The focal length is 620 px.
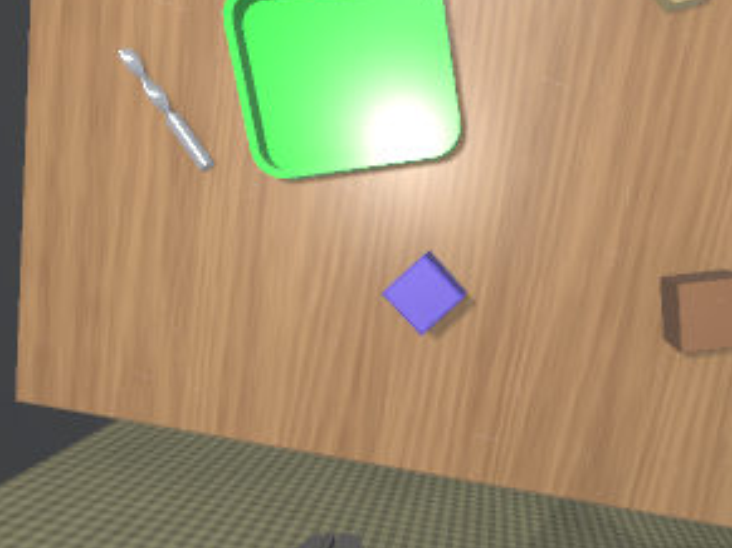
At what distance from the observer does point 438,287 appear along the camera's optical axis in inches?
13.39

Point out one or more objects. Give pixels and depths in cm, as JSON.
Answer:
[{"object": "tray", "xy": [343, 69], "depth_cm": 36.9}, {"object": "block", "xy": [423, 292], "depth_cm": 34.2}]

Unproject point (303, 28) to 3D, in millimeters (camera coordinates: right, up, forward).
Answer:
(-29, 132, 371)

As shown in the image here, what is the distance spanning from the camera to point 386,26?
1.185 feet

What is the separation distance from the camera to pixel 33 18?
0.405 m

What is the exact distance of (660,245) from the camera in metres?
0.342

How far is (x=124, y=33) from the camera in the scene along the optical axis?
1.297ft

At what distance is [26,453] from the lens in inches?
57.67

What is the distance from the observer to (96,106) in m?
0.403

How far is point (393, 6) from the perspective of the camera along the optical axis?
359 mm

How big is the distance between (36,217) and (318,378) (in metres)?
0.187

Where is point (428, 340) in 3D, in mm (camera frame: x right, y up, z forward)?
(41, -41, 377)
